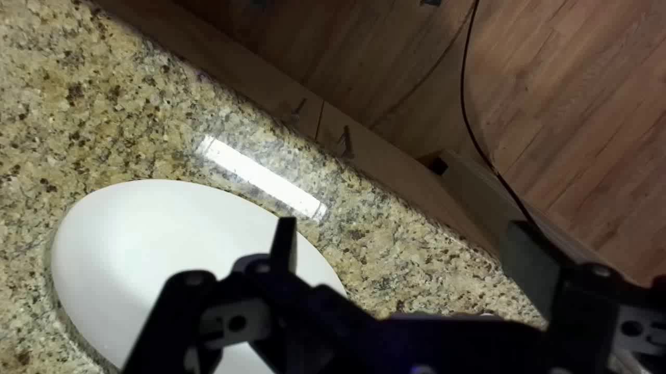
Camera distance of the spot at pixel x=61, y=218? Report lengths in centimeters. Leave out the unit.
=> 45.1
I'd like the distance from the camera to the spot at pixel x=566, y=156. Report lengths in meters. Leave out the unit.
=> 1.283
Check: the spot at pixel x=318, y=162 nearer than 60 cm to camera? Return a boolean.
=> true
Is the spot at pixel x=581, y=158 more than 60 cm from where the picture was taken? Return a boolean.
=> true
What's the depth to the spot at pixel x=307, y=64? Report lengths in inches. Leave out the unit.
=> 47.5
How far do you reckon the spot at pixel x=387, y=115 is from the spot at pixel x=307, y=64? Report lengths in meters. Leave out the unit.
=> 0.306
